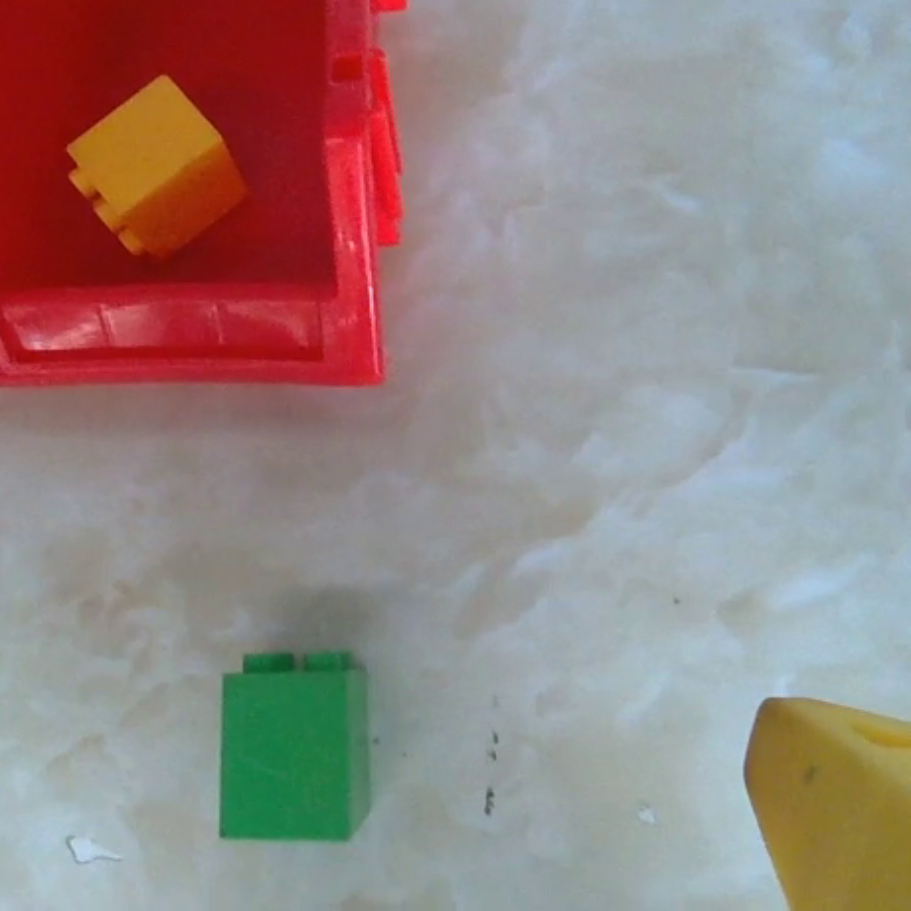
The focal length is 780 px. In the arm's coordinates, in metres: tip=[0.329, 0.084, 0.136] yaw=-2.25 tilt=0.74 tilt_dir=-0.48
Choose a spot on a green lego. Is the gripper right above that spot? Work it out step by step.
Green lego: at (293, 749)
Going straight down, the gripper lands at: (448, 695)
Gap right in the image ≈ -0.035 m
Gap up in the image ≈ -0.010 m
Image right, in the arm's axes = (cos(yaw), sin(yaw)) = (cos(-2.25), sin(-2.25)) = (-0.628, -0.778)
Image up, in the arm's axes = (-sin(yaw), cos(yaw)) = (0.778, -0.628)
Move = gap right × image right + gap up × image up = -0.035 × (-0.628, -0.778) + (-0.010) × (0.778, -0.628) = (0.014, 0.034) m
Target = tip + move = (0.329, 0.084) + (0.014, 0.034) = (0.343, 0.118) m
Length of the move = √(0.014² + 0.034²) = 0.037 m
Lined up (within 0.02 m)? 0.037 ≥ 0.02, so no
